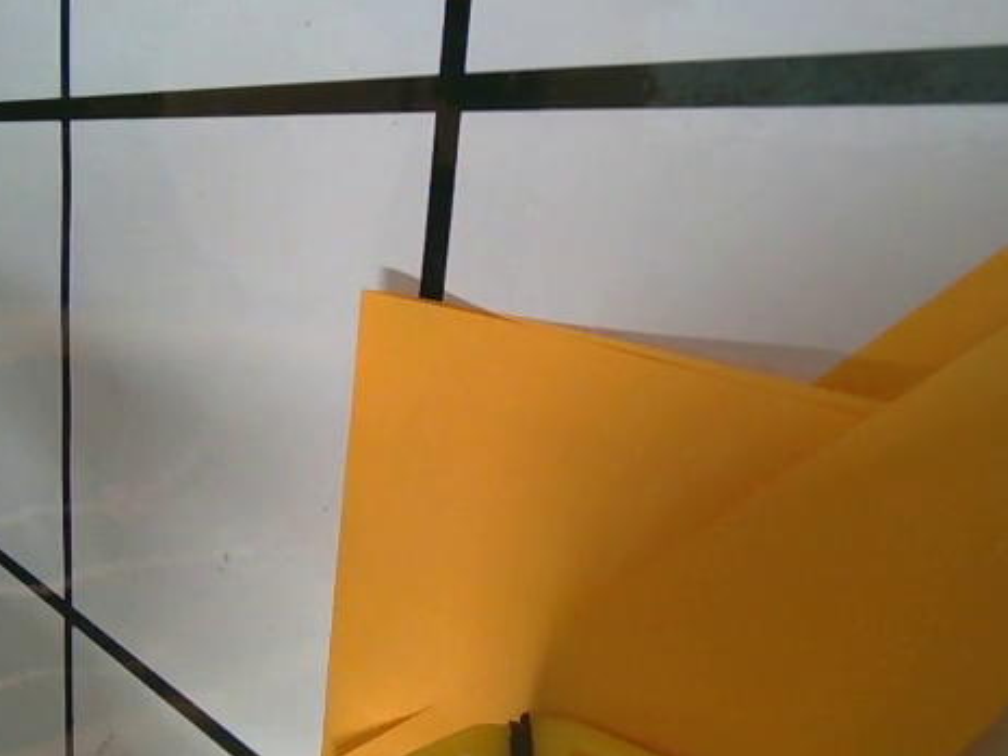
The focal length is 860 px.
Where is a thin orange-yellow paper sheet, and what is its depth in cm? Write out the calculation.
Position in the image: (816, 650)
Edge pixels: (769, 487), (959, 753)
Apparent size = √((959 − 769)² + (753 − 487)²) = 327 px
Real size ≈ 2.5 cm
Depth = focal length × real size / apparent size = 860 × 2.5 / 327 = 6.6 cm
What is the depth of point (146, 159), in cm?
13.9
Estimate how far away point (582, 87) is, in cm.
8.3
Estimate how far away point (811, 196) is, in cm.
7.0
